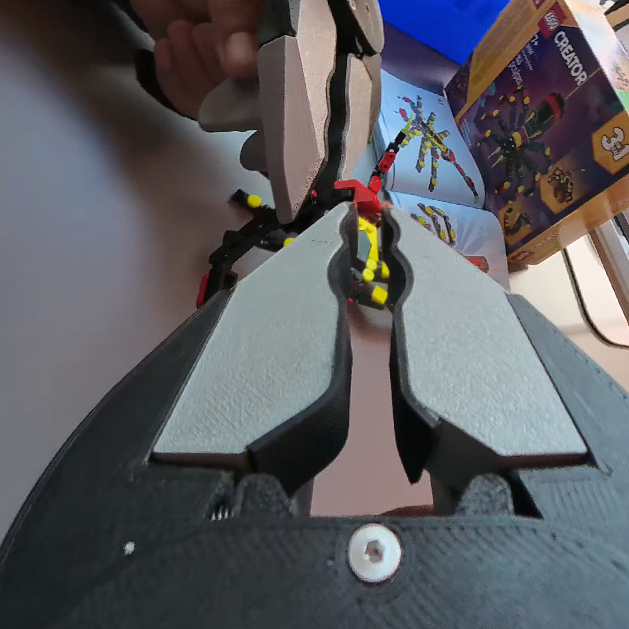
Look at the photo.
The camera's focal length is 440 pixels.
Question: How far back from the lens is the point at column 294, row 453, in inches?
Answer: 2.9

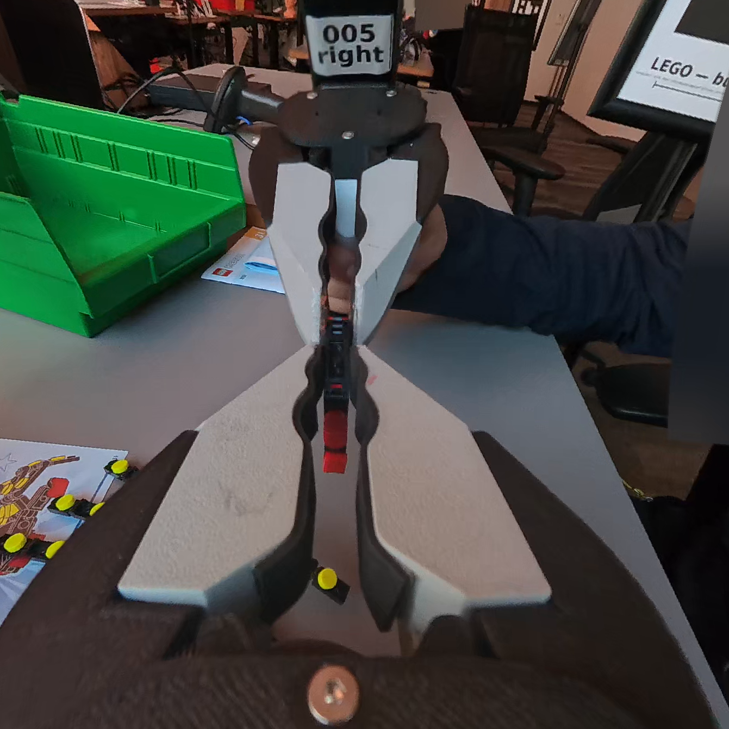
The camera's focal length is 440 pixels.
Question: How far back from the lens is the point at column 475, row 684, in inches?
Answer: 1.9

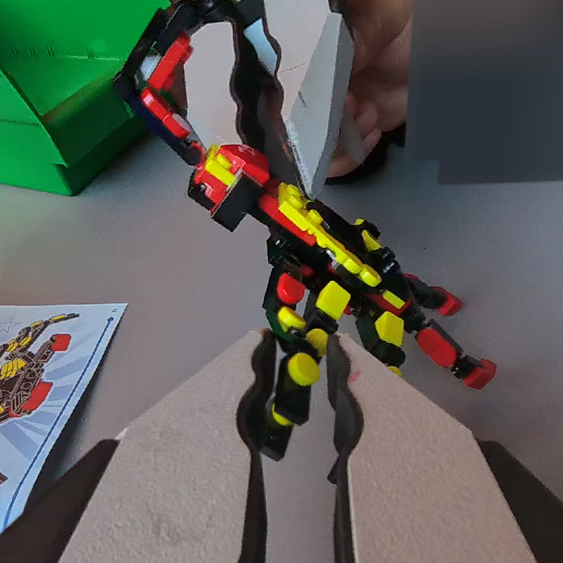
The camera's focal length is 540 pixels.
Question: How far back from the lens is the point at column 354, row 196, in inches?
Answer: 12.6

